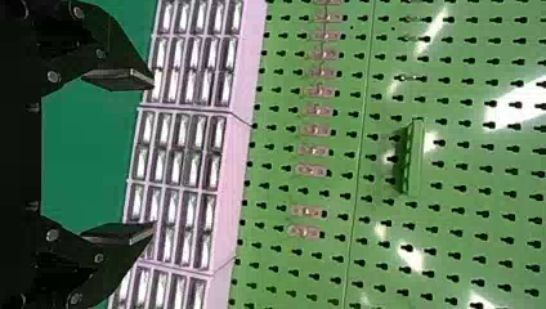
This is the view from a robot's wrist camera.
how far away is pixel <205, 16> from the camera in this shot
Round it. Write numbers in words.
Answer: Twenty-four inches
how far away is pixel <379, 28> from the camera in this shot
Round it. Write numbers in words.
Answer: Twenty-seven inches
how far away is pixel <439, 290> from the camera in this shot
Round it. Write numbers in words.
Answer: Twenty-four inches
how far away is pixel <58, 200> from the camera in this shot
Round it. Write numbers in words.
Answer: Eighteen inches
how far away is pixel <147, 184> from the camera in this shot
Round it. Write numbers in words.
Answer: Twenty-three inches
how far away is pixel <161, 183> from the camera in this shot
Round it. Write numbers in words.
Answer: Twenty-three inches
